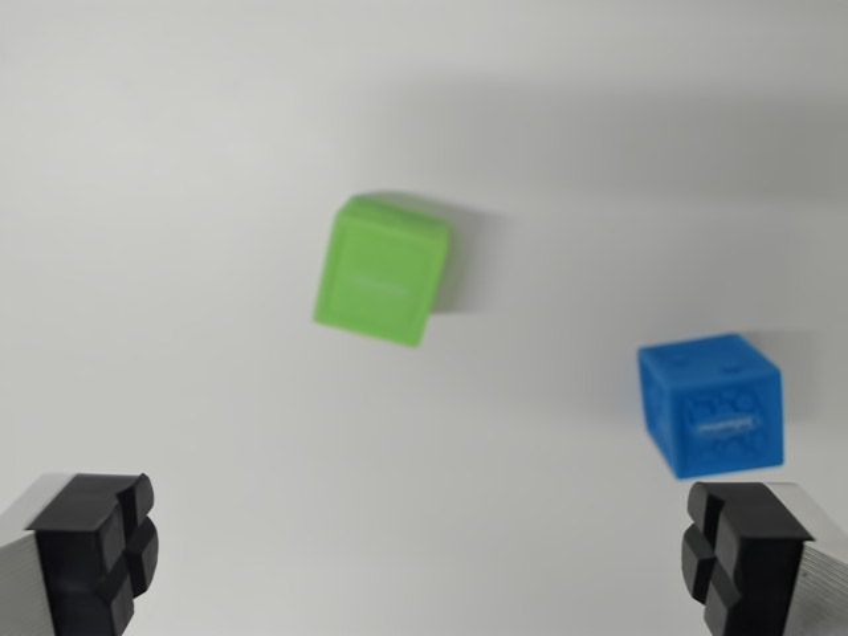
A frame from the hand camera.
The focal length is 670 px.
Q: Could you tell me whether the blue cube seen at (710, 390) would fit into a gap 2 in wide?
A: nope
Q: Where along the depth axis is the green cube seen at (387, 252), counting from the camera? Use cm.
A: around 31.4 cm
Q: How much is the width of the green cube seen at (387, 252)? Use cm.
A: around 5.4 cm
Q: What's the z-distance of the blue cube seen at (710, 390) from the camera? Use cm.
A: around 33.1 cm
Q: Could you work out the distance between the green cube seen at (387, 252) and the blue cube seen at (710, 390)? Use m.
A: around 0.172 m
